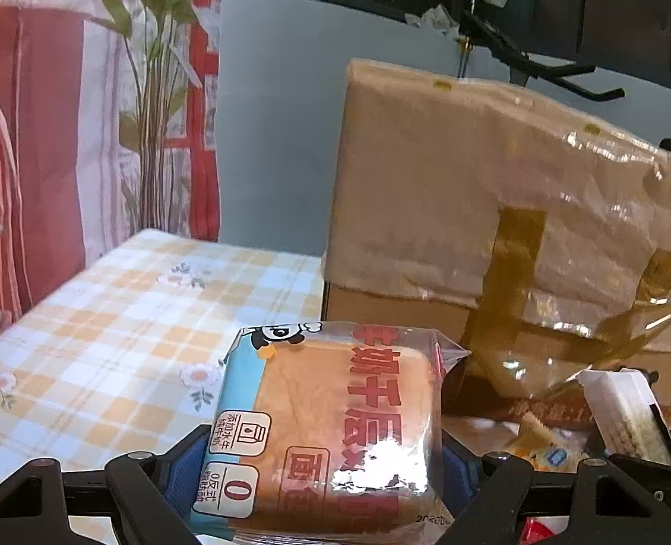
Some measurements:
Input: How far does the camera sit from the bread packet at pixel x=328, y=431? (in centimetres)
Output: The depth is 12.4 cm.
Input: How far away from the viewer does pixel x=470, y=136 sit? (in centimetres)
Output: Its depth is about 22.7 cm.
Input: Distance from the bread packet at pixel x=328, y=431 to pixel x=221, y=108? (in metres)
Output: Close to 1.077 m.
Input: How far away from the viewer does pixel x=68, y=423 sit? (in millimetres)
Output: 244 mm, roughly.
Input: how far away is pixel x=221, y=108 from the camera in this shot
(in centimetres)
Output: That's 105.2 cm.
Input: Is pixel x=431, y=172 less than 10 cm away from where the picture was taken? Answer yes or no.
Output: no
